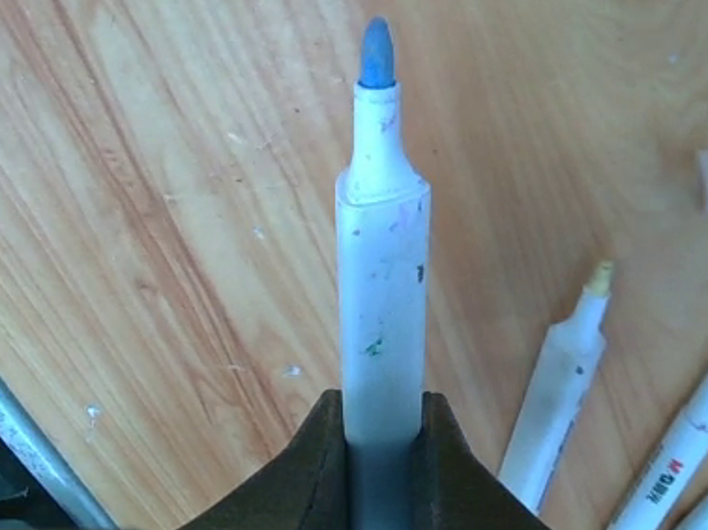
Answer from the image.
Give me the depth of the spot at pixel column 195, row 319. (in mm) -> Around 174 mm
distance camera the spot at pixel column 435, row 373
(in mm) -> Around 171 mm
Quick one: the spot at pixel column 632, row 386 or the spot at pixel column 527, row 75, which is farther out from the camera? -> The spot at pixel column 632, row 386
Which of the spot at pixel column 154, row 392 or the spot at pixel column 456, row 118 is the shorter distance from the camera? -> The spot at pixel column 456, row 118
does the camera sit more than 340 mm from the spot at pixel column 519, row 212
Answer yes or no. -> No
